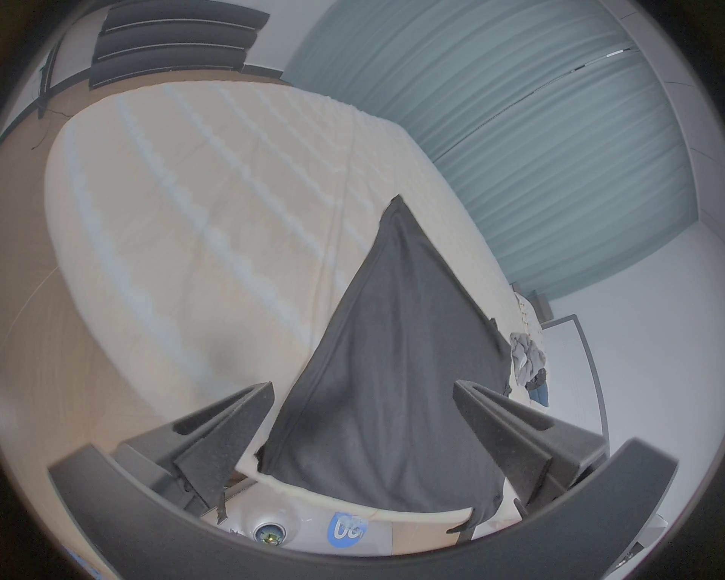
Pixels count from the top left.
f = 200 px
What is the depth value of the spot at pixel (267, 367)? 12.9 cm
Give me the range from the camera to the spot at pixel (475, 241). 86.7 cm
How do the spot at pixel (256, 192) and the spot at pixel (464, 287) compare, which is closer to the camera? the spot at pixel (256, 192)
Estimate depth: the spot at pixel (284, 139). 22.6 cm
Guess how far the spot at pixel (506, 220) is from the lens. 130.1 cm
Give me the depth of the spot at pixel (409, 300). 26.6 cm
